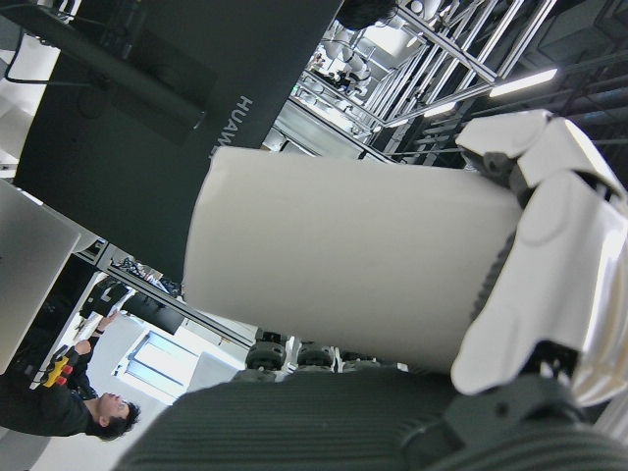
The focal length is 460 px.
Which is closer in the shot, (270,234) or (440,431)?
(440,431)

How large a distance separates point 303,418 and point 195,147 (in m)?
0.63

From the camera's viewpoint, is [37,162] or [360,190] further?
[37,162]

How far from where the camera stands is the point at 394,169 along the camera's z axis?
0.438 ft

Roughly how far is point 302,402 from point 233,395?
0.02 m

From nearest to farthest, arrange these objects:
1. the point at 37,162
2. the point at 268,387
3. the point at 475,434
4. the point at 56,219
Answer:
1. the point at 475,434
2. the point at 268,387
3. the point at 37,162
4. the point at 56,219

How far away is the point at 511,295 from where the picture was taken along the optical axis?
3.67 inches

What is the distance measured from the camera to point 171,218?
0.71m

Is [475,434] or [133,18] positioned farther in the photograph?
[133,18]

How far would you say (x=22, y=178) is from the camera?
723mm

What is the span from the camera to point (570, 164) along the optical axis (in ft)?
0.32

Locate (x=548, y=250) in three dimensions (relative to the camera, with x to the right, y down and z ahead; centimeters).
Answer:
(4.7, 0.2, 9.2)

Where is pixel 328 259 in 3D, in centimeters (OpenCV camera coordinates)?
(0.3, 0.6, 12.3)

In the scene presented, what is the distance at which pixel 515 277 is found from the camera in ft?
0.31

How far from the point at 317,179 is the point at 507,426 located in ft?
0.26

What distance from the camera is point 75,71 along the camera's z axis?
659mm

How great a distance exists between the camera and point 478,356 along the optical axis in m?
0.09

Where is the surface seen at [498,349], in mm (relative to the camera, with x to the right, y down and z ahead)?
(36, 22, 90)

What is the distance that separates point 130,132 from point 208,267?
620 millimetres

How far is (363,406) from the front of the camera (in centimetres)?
10.4

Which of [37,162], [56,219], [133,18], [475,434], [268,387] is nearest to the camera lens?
[475,434]

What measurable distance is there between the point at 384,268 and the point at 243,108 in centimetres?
58.6

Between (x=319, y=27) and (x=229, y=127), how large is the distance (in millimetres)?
188
